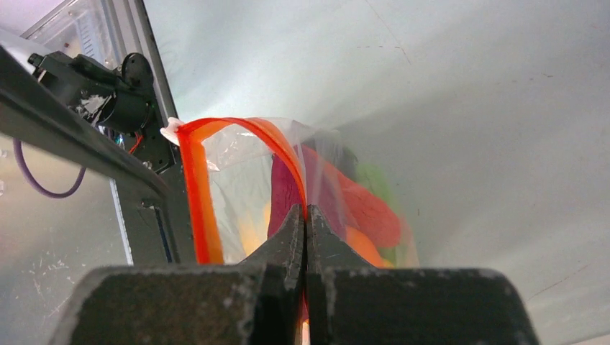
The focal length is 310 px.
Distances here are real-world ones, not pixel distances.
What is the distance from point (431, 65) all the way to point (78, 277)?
1.867 ft

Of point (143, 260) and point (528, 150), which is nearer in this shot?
point (528, 150)

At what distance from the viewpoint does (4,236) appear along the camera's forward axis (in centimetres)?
52.5

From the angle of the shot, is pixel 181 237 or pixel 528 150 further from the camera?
pixel 181 237

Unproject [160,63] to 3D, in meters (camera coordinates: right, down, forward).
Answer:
(-0.232, -0.174, 0.485)

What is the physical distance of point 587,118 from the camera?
0.961 feet

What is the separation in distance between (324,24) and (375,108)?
0.443 ft

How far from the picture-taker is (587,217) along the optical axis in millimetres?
281

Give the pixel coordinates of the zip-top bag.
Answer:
[237,180]

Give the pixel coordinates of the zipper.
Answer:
(193,187)

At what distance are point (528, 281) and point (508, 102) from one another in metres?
0.177

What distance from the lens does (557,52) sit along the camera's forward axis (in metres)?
0.309

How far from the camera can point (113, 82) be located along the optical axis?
0.389 m

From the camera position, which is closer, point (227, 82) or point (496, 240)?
point (496, 240)

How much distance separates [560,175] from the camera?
0.293m

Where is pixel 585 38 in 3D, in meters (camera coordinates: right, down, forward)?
(0.275, -0.134, 0.304)

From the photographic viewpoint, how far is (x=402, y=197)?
0.336m

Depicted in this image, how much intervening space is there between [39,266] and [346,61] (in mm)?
567

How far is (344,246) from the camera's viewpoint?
0.091 metres
